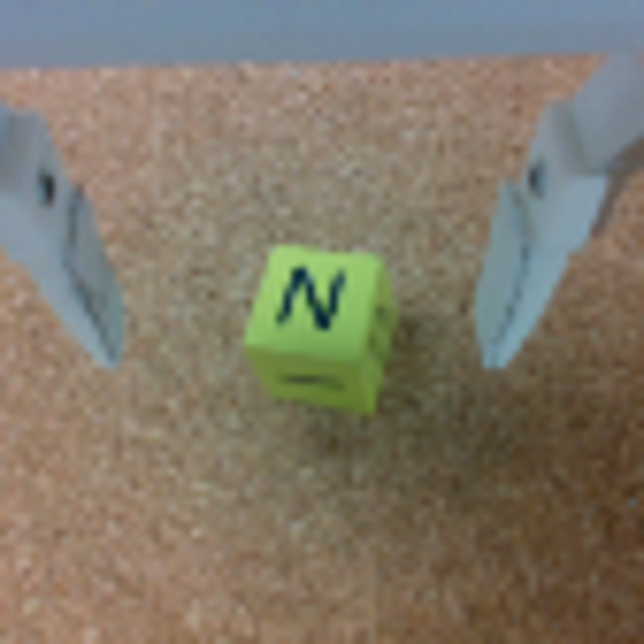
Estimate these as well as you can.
how far away is the surface at column 417, row 172 from the camera in this shot -> 293 mm
Tell me the distance between the camera and the cork-topped bench @ column 325, row 540. Write "NOT_FOUND" for anything that's not in the picture. -> 230 mm
Estimate how far from the lens the surface at column 287, row 433 is. -> 249 mm
Any small bright yellow cube-like block in view? -> yes
